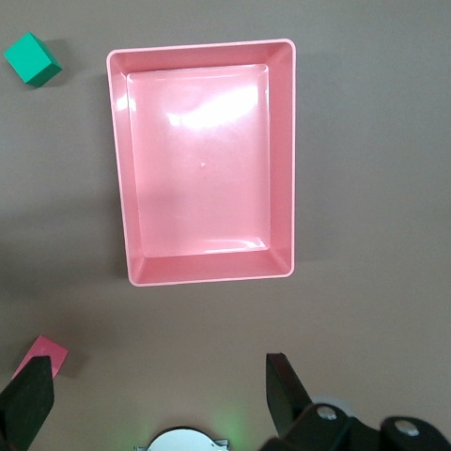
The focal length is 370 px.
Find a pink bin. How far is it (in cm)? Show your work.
Location: (200, 272)
Endpoints: (200, 45), (215, 280)
Size in pixels = sqrt((215 - 200)^2 + (280 - 45)^2) = 235 px
Actual size: about 32.3 cm
Distance = focal length * actual size / size in pixels = 370 * 32.3 / 235 = 50.9 cm
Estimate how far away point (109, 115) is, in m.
0.57
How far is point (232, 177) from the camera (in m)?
0.59
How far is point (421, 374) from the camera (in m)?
0.69
